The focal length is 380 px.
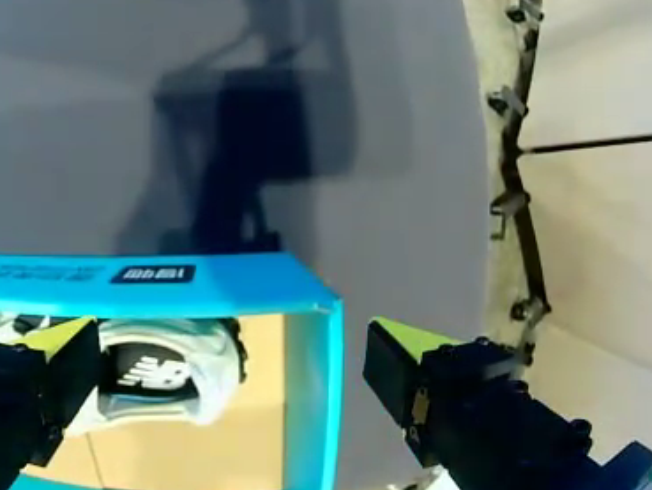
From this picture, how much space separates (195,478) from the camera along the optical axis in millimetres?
345

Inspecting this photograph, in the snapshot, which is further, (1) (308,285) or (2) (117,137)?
(2) (117,137)

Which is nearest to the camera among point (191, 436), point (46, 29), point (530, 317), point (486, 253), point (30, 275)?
point (30, 275)

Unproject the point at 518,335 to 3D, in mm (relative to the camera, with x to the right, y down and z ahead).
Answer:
(881, 426, 1496)

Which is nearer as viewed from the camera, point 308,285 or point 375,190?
point 308,285

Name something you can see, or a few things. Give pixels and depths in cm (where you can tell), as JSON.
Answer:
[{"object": "teal shoebox", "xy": [313, 441], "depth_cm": 25.3}, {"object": "white sneaker", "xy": [177, 361]}]

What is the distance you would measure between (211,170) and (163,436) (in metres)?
0.276

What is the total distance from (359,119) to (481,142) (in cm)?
15.3

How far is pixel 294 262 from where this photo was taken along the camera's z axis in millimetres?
295

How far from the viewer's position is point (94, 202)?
11.05 inches

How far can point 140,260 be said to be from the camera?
27.8cm

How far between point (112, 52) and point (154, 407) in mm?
306

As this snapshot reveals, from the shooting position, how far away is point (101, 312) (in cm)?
16.9

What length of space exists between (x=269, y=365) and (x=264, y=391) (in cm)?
3.1

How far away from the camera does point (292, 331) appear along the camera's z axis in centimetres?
31.0

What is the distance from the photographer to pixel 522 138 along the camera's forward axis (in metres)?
1.192

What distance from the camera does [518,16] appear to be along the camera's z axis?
1.260 metres

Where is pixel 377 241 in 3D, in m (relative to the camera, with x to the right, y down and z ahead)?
(0.050, -0.002, 0.362)
